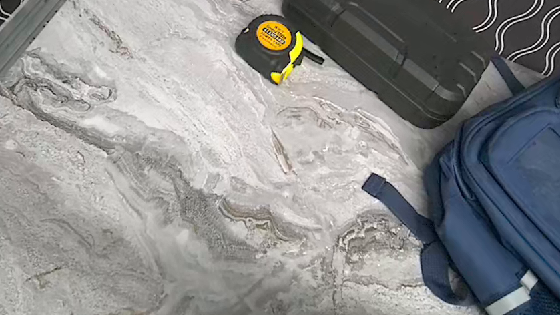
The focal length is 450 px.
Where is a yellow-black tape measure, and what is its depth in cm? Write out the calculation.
Pixel: (268, 43)
Edge pixels: (258, 71), (296, 31)
Apparent span = sqrt((296 - 258)^2 + (71 - 31)^2) = 55 px
Actual span: about 6.6 cm
Distance from the camera = focal length * actual span / apparent span = 450 * 6.6 / 55 = 54.0 cm
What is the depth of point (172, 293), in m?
0.38
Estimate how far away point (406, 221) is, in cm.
47.3
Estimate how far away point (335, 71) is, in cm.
57.5
